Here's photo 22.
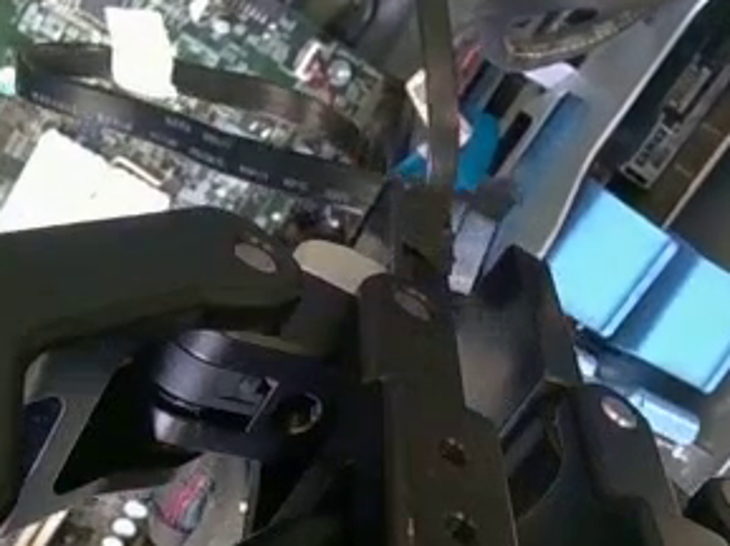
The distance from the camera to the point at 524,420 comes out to 12.4 centimeters.
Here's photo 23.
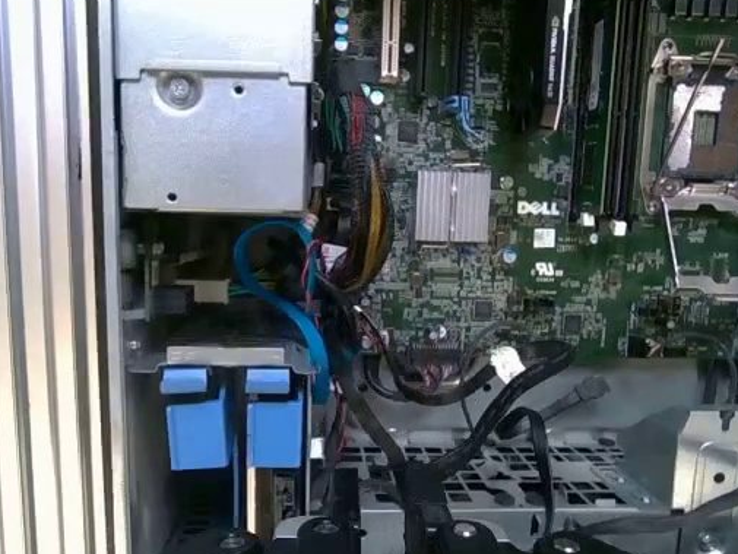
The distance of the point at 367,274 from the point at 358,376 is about 10.4 centimeters.
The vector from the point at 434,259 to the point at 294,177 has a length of 16.8 centimeters.
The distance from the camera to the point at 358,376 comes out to 36.5 centimeters.
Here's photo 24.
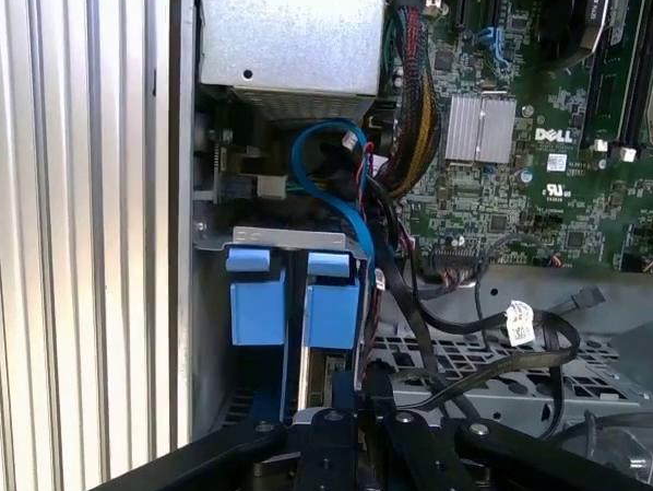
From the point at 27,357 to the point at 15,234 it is 9.8 centimeters.
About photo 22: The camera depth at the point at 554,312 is 14.0 centimeters.
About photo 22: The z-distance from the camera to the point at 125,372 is 10.2 centimeters.
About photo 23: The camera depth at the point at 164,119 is 19.4 centimeters.
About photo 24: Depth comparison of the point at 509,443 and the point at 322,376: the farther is the point at 322,376.
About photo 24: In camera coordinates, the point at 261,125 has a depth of 21.7 centimeters.
